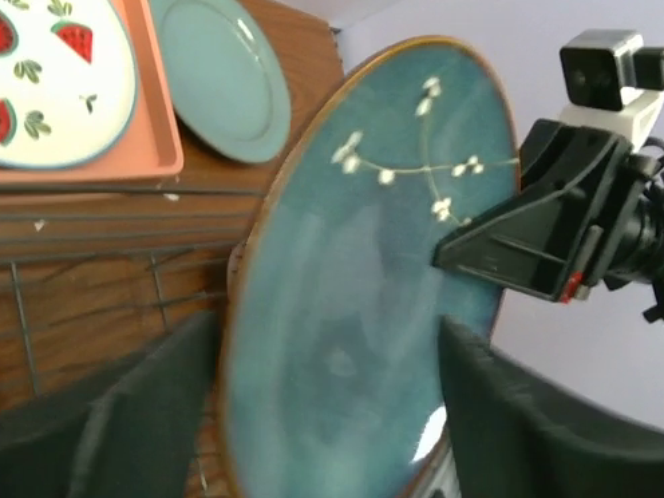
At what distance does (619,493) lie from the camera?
0.049 meters

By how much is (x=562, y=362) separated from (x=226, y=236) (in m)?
0.595

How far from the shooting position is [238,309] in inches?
5.55

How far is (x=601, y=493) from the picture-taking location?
0.169ft

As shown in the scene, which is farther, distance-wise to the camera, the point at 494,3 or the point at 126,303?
the point at 494,3

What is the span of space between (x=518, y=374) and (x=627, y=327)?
801mm

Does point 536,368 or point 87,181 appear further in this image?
point 536,368

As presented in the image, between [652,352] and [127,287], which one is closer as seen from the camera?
[127,287]

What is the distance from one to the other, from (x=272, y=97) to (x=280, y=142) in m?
0.064

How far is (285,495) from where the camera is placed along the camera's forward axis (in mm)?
183

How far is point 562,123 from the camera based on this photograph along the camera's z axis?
30.0 cm

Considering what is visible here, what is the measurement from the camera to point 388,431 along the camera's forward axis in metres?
0.238

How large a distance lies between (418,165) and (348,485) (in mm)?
136

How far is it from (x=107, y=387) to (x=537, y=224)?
0.249m

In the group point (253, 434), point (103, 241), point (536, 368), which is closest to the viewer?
point (253, 434)

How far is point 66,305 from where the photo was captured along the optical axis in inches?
15.06

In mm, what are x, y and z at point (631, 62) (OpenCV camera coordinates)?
(167, -104, 279)

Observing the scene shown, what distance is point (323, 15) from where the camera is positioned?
83.6 centimetres

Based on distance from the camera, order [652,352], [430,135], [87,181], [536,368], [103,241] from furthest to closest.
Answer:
[536,368]
[652,352]
[103,241]
[87,181]
[430,135]

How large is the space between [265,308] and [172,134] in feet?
1.150

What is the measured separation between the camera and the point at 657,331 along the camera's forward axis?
0.755 m

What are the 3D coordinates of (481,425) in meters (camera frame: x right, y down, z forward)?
(0.028, 0.033, 0.097)

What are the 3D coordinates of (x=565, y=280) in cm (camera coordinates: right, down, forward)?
(13.2, 1.8, 28.8)
